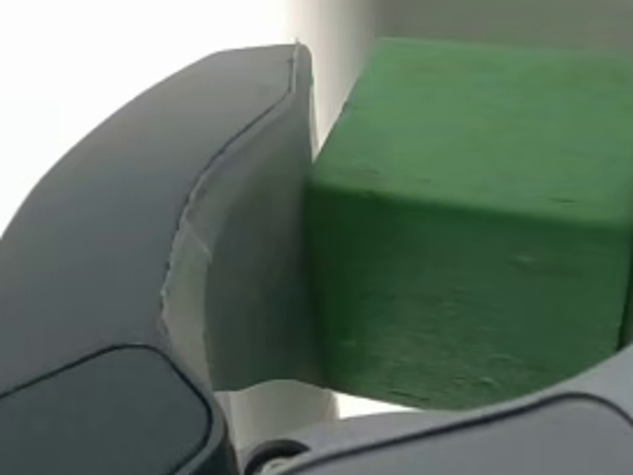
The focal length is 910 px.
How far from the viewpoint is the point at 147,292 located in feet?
0.26

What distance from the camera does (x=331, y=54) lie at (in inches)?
6.85

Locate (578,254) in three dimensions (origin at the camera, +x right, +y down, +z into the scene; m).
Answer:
(0.030, 0.002, 0.104)

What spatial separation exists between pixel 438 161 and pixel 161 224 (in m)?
0.04

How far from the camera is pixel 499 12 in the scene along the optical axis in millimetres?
156

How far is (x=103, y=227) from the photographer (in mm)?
87

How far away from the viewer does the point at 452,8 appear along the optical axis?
0.521ft

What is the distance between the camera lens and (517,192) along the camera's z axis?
105 millimetres

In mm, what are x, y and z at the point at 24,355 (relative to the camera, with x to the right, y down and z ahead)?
(-24, 10, 76)

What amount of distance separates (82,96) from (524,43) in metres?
0.10

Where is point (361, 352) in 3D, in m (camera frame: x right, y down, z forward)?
(0.006, 0.015, 0.123)

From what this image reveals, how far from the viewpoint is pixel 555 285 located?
4.22 inches

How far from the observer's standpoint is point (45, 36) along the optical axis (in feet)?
0.64

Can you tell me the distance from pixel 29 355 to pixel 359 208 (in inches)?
1.78

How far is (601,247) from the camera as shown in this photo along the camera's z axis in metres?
0.10
